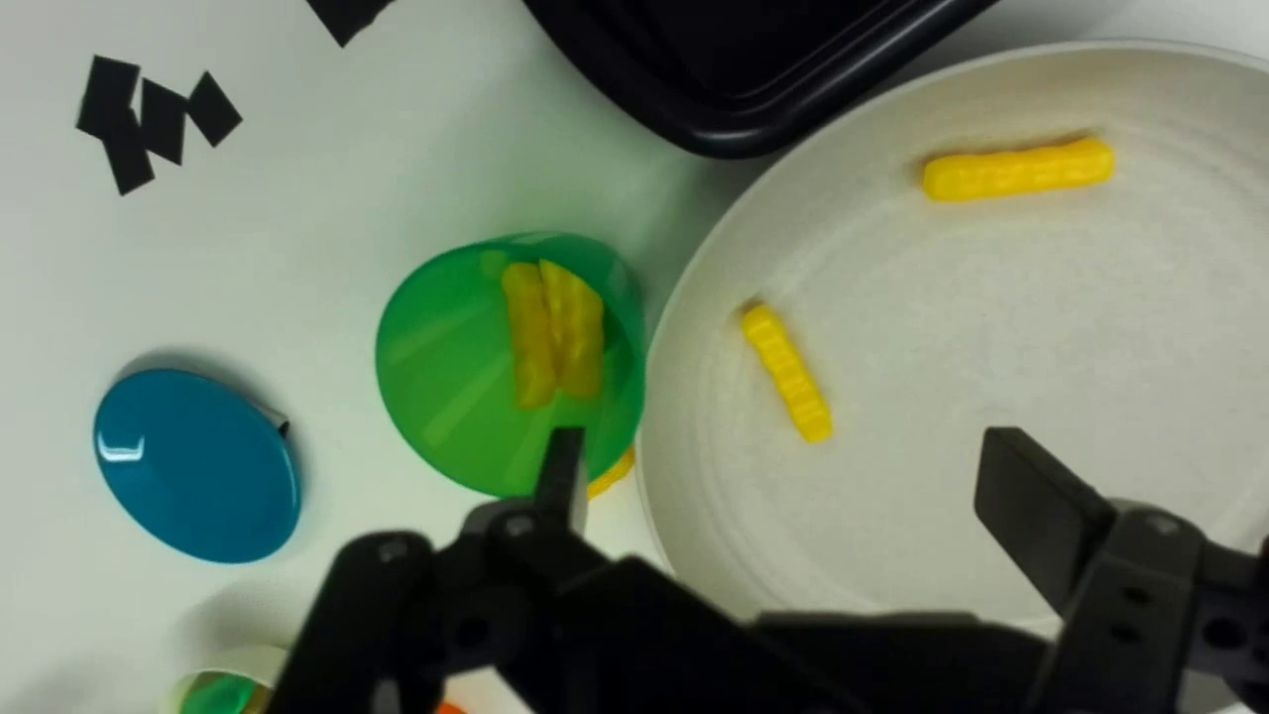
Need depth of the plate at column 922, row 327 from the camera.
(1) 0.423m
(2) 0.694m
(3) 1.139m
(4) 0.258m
4
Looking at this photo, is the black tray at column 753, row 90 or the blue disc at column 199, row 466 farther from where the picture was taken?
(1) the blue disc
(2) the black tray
1
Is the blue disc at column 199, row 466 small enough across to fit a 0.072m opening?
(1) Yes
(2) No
2
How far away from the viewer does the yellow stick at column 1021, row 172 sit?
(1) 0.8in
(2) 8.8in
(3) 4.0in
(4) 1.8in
2
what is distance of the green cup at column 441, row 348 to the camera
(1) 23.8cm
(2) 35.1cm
1
